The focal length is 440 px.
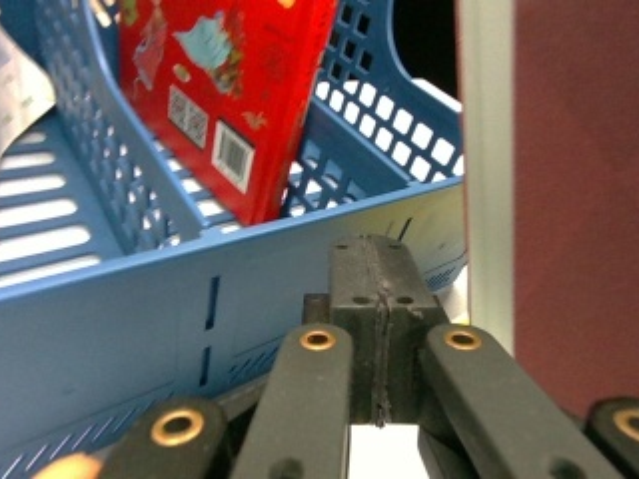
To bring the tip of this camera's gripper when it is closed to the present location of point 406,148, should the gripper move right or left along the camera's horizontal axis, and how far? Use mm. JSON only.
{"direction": "right", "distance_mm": 42}

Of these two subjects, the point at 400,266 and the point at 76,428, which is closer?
the point at 400,266

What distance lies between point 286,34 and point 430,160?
11.3cm

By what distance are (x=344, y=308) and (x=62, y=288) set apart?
0.216 ft

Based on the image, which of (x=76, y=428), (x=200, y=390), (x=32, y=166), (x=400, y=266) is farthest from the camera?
(x=32, y=166)

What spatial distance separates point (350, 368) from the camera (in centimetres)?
6.4

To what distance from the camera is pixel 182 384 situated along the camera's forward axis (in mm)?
159

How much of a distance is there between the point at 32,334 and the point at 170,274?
0.033 m

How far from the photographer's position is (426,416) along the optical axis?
0.077m

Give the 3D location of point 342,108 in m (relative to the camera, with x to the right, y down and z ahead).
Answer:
(0.016, -0.092, 0.306)

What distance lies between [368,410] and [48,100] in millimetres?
291

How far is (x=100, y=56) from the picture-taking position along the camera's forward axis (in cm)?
16.9

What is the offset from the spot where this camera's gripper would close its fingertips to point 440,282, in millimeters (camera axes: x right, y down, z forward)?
(58, 18, 139)

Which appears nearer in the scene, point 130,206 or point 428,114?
point 130,206

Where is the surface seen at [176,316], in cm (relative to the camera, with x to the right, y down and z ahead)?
(-4.2, 2.3, 13.0)

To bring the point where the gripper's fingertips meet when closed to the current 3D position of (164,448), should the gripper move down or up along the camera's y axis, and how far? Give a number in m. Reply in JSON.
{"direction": "down", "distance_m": 0.017}

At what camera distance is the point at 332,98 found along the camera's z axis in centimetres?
31.8

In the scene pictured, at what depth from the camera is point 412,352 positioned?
79 mm

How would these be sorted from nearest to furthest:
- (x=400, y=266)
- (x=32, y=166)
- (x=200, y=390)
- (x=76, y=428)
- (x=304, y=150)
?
1. (x=400, y=266)
2. (x=76, y=428)
3. (x=200, y=390)
4. (x=304, y=150)
5. (x=32, y=166)

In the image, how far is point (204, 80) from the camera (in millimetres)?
238

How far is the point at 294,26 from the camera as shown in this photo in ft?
0.597

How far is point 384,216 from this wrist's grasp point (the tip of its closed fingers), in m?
0.051

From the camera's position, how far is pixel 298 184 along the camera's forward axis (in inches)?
9.03

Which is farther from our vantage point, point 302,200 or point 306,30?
point 302,200

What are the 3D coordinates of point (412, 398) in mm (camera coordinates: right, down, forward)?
(18, 30, 81)

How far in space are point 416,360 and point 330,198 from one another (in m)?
0.137

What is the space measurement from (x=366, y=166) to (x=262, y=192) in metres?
0.069
